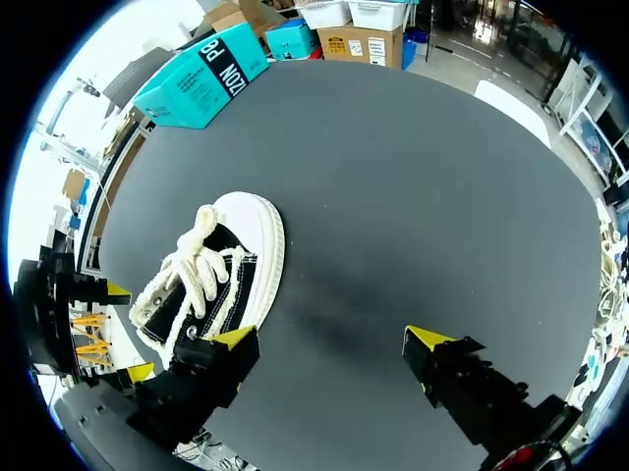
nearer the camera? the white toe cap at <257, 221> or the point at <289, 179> the white toe cap at <257, 221>
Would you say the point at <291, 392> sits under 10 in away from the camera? yes
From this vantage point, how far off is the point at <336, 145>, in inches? ~9.2 in
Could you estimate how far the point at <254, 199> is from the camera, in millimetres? ~183 mm
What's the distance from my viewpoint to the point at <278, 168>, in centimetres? ~24.0 cm
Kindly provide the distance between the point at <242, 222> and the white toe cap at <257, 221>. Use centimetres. ~1.4 cm
